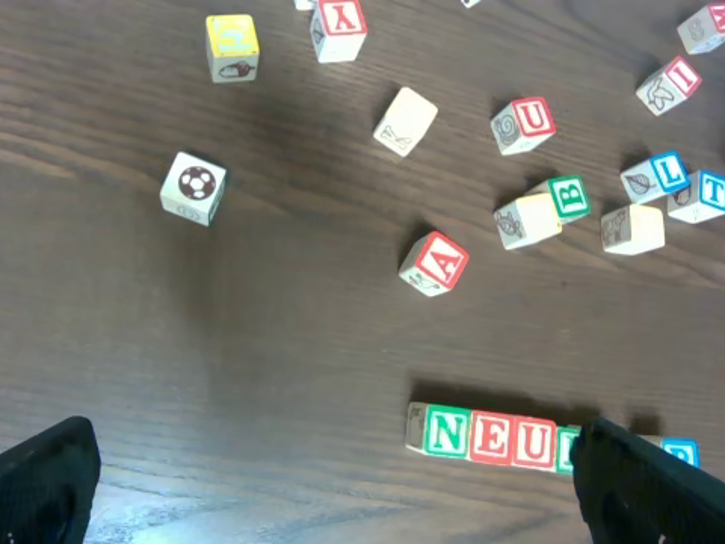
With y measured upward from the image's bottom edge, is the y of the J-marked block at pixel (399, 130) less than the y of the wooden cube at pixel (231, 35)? yes
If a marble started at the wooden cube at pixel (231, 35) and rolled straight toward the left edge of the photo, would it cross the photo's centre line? no
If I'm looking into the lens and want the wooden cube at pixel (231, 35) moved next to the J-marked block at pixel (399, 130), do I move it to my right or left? left
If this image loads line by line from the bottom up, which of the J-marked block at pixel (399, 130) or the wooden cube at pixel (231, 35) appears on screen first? the J-marked block
